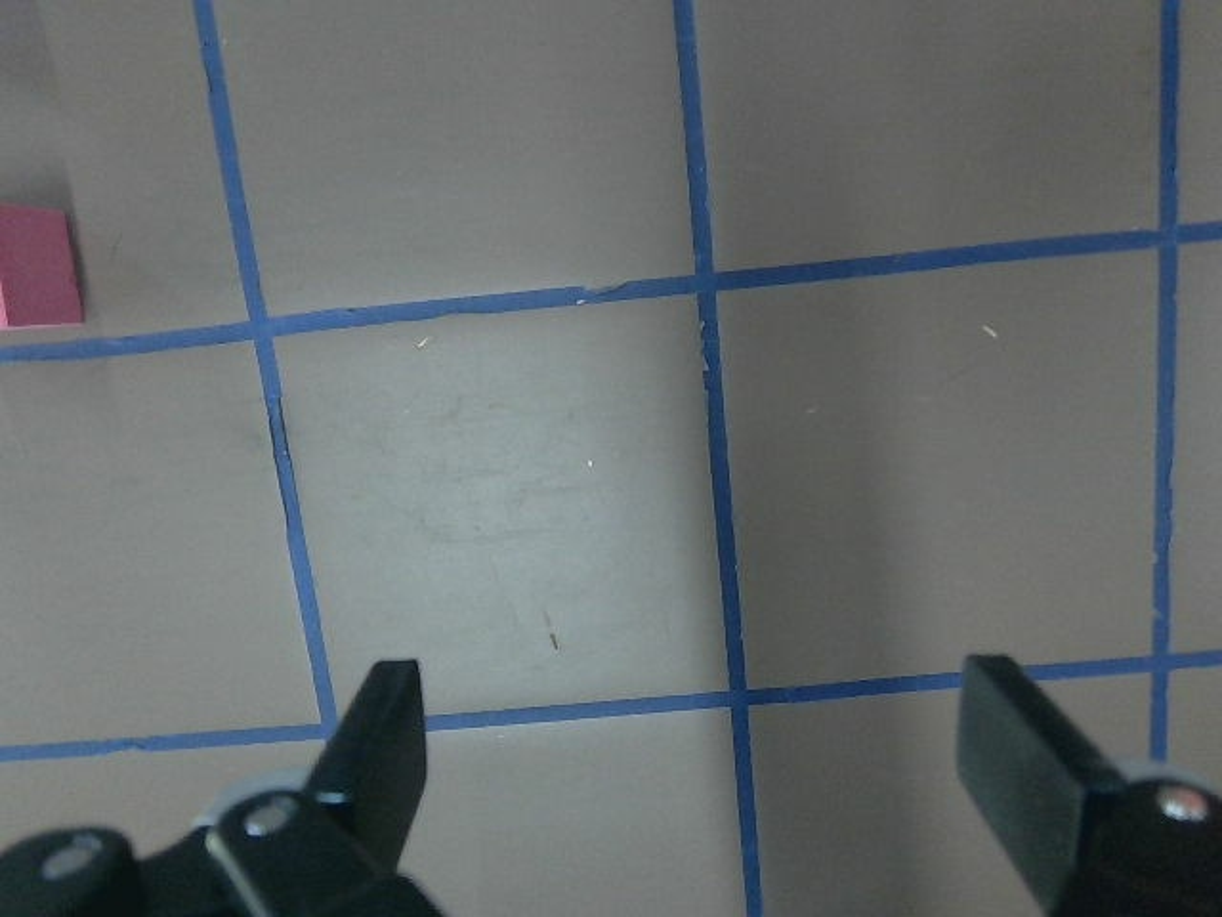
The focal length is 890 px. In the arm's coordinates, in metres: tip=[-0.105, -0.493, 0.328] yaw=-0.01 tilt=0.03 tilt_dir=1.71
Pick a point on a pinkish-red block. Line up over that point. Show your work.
Pinkish-red block: at (41, 295)
Spot straight below the gripper: (664, 417)
Offset right in the picture ≈ -0.315 m
Offset up in the picture ≈ 0.072 m
Picture right, in the arm's axes = (cos(yaw), sin(yaw)) = (cos(-0.01), sin(-0.01)) = (1.000, -0.010)
Picture up, in the arm's axes = (-sin(yaw), cos(yaw)) = (0.010, 1.000)
Move = offset right * picture right + offset up * picture up = -0.315 * (1.000, -0.010) + 0.072 * (0.010, 1.000) = (-0.314, 0.075) m
Target = tip + move = (-0.105, -0.493) + (-0.314, 0.075) = (-0.419, -0.418) m
Distance to move = sqrt((-0.314)^2 + 0.075^2) = 0.323 m
Already lined up (within 0.02 m)? 0.323 >= 0.02, so no
